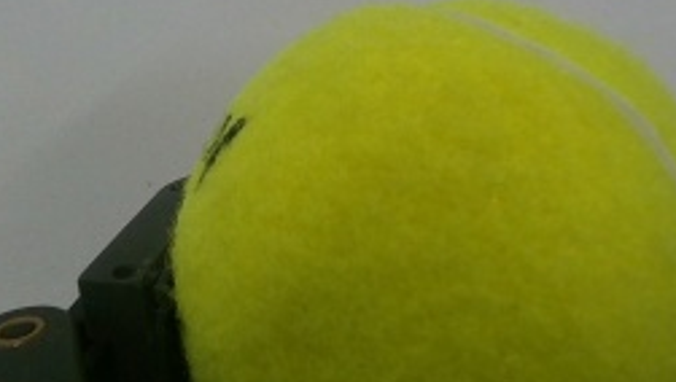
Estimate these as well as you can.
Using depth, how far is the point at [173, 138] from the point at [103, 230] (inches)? Estimated: 0.8 in.
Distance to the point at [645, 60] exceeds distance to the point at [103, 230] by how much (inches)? Just about 0.9 in.
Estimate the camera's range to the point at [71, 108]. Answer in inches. About 4.4 in from the camera.
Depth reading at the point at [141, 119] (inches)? Maybe 4.5 in.
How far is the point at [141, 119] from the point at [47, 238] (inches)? Estimated: 1.1 in.
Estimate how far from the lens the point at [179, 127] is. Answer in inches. Close to 4.5 in.
